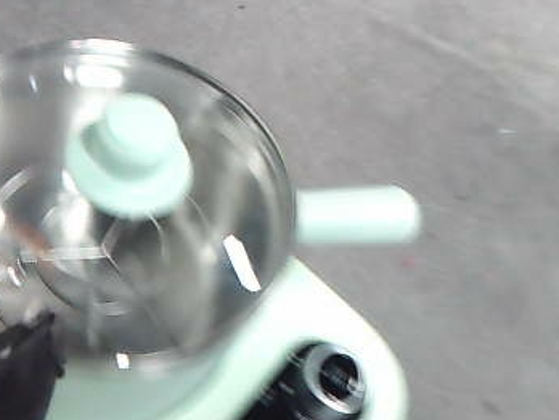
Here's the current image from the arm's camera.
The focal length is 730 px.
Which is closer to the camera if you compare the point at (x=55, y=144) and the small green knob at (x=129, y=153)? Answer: The small green knob at (x=129, y=153).
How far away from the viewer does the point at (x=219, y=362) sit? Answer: ~35.7 centimetres.
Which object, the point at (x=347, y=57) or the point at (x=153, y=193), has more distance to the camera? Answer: The point at (x=347, y=57).
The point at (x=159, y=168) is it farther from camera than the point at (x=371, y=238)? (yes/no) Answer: No.
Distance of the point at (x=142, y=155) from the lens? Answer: ~28.2 centimetres.
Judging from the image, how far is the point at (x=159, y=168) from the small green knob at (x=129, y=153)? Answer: ~1.6 centimetres.
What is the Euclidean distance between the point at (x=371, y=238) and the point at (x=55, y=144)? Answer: ~16.7 centimetres.
